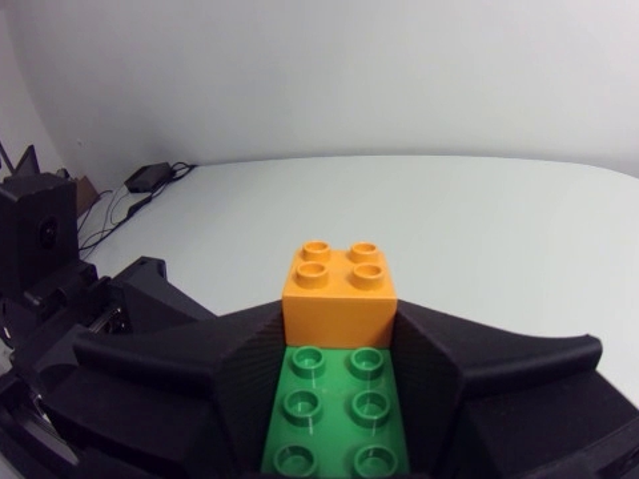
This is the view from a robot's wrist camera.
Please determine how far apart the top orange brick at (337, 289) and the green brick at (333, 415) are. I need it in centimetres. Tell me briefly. Around 3.7 centimetres.
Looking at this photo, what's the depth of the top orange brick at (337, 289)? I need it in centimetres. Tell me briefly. It's 8.8 centimetres away.
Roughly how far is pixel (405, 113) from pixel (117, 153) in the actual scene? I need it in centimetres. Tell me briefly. Looks like 137.7 centimetres.
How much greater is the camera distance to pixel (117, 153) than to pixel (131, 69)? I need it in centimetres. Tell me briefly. Around 44.6 centimetres, I think.
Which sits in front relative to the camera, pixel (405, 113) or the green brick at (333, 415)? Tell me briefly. Closer: the green brick at (333, 415)
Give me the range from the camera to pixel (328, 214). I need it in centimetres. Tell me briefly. Looks like 55.4 centimetres.
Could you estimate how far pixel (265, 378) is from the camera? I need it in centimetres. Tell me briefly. 6.8 centimetres or so.
